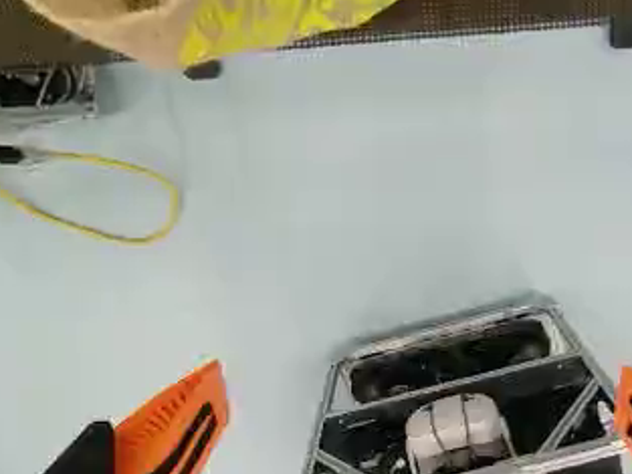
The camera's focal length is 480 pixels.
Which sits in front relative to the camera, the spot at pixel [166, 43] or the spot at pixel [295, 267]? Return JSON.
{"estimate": "spot at pixel [166, 43]"}
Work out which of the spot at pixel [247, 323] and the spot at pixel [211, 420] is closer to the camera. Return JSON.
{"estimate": "spot at pixel [211, 420]"}
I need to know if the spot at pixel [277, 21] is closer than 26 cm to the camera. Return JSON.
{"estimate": false}
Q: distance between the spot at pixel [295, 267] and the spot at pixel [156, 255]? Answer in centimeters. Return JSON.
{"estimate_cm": 32.4}
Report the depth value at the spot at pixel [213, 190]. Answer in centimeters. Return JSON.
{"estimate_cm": 117.1}
